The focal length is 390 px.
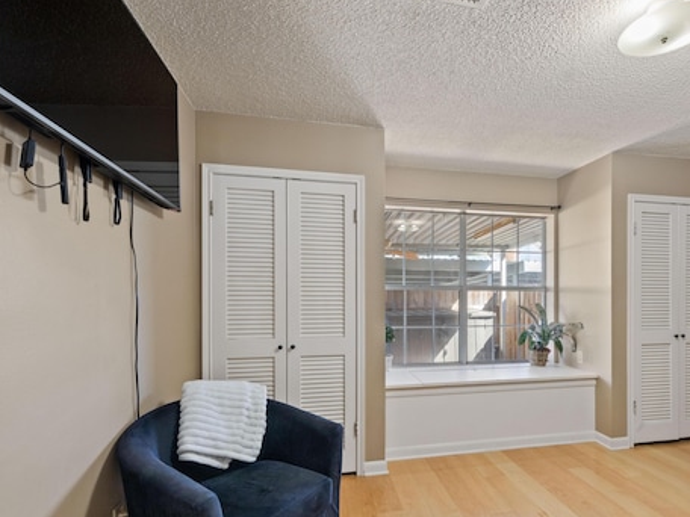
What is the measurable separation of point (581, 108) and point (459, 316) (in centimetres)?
206

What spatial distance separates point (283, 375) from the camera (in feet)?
8.46

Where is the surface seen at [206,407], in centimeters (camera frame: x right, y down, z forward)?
(-66, 74, 199)

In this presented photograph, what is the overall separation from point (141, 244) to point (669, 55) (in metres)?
2.65

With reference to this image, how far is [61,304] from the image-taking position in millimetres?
1349

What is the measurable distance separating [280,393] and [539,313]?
8.35ft

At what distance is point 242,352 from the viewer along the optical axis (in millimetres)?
2570

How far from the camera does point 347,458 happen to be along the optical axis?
8.52 feet

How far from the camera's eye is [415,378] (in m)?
3.09

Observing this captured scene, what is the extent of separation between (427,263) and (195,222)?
204cm

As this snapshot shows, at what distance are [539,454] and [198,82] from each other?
3.41m

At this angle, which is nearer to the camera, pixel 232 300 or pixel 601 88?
pixel 601 88

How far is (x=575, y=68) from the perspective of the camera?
1.91m

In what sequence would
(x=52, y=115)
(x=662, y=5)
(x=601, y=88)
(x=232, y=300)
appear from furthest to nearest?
1. (x=232, y=300)
2. (x=601, y=88)
3. (x=662, y=5)
4. (x=52, y=115)

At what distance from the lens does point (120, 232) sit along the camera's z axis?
1.75 meters

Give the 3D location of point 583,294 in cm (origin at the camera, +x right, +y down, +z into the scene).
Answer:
(214, 32, 322)

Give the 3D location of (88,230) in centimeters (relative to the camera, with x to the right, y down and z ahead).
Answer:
(-87, -9, 152)

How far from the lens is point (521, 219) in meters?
3.80

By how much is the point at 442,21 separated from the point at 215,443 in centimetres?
215

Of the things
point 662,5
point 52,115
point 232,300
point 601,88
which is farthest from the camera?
point 232,300

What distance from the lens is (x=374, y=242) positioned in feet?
8.92

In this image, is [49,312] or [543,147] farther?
[543,147]
